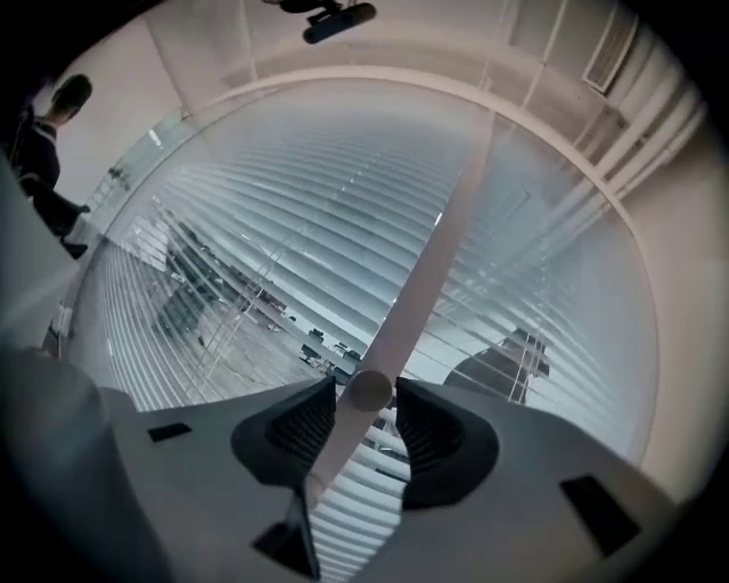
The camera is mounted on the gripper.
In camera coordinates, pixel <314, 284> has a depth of 0.183 m.
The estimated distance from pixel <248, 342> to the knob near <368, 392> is 0.141 m.
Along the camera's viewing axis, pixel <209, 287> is 0.179 m out.
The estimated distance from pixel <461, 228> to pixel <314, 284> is 0.169 m.
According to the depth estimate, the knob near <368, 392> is 0.103 m from the camera.
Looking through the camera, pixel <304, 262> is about 0.192 m away.
